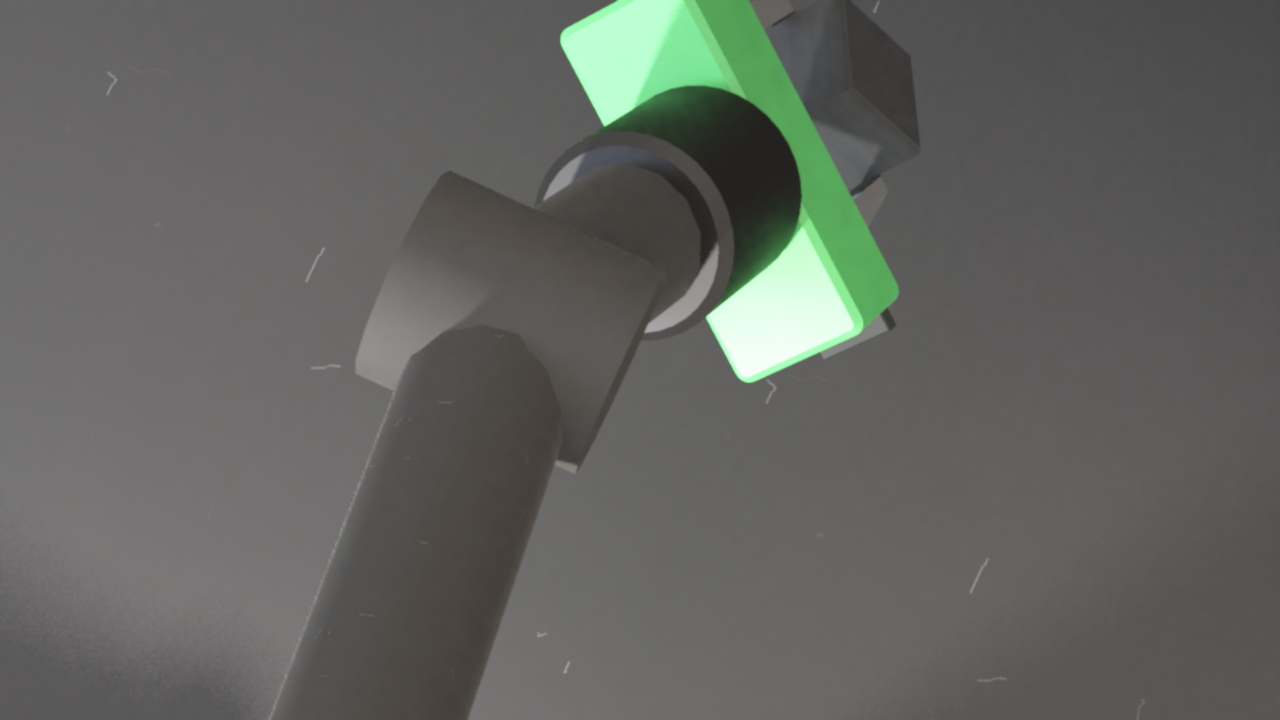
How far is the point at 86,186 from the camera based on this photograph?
1198mm

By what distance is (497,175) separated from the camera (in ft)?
3.930

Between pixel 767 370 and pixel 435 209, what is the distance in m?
0.166

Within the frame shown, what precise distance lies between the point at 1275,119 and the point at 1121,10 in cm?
7.0

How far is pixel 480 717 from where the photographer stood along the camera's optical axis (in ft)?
3.878

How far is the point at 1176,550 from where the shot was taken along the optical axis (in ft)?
3.892

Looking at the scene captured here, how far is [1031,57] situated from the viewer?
1201 millimetres

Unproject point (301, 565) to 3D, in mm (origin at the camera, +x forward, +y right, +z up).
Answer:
(1187, -124, -75)

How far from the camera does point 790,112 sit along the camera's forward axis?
0.873 metres

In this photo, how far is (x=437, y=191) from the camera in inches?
29.06

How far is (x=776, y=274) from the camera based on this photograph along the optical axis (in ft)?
2.834

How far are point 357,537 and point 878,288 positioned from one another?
0.225m

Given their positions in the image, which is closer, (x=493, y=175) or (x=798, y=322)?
(x=798, y=322)

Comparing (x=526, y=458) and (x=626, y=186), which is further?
(x=626, y=186)

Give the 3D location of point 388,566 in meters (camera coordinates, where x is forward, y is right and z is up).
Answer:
(0.689, -0.054, -0.044)

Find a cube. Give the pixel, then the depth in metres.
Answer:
[851, 87], 0.918 metres

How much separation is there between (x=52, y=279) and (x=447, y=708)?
21.81 inches

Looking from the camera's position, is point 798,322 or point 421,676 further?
point 798,322
